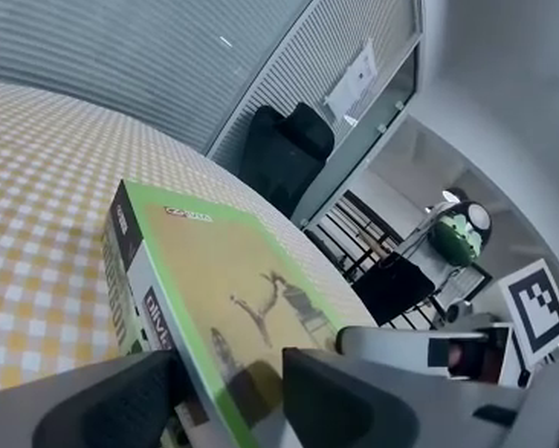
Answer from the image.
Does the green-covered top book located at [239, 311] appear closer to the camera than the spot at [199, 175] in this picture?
Yes

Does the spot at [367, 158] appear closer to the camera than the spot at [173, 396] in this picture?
No

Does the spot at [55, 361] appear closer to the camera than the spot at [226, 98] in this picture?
Yes

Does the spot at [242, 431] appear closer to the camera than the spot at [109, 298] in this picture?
Yes

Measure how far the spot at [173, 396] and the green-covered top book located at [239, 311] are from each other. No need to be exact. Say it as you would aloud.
Fifty-one millimetres

